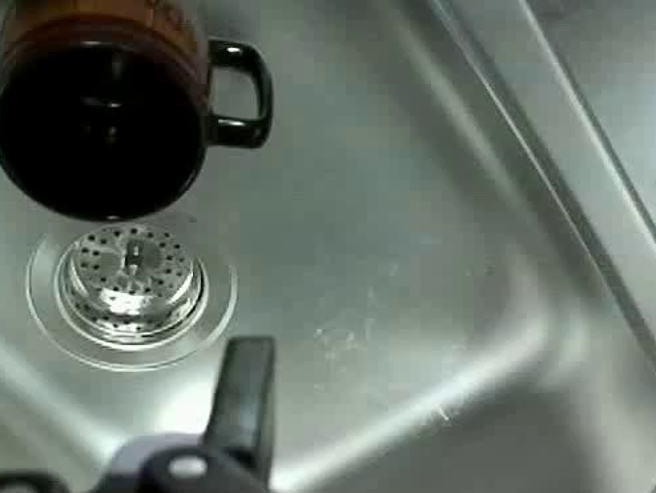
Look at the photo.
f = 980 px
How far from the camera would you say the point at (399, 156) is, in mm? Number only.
557
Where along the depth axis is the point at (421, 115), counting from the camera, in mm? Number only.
539
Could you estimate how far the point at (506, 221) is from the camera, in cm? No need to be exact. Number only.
58
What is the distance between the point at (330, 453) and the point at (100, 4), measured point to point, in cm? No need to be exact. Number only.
38
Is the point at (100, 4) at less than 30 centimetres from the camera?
Nope.
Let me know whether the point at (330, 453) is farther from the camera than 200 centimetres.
Nope.
